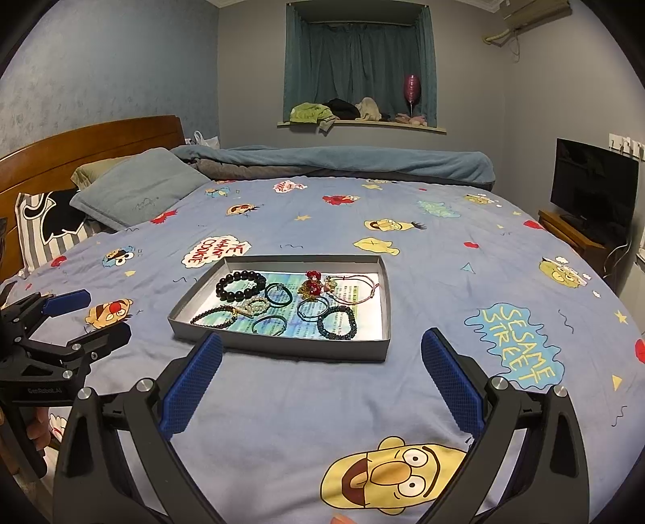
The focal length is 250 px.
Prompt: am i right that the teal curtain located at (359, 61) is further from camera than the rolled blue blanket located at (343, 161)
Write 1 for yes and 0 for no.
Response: 1

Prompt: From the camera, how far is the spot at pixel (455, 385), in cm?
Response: Approximately 7.3 cm.

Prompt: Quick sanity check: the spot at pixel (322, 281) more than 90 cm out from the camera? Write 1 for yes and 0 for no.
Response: 0

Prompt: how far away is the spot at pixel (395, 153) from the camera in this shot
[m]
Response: The depth is 1.139 m.

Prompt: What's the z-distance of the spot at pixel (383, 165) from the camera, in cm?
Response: Estimated at 113.1 cm.

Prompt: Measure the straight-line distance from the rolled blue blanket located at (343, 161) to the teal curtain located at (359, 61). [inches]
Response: roughly 80.8 in

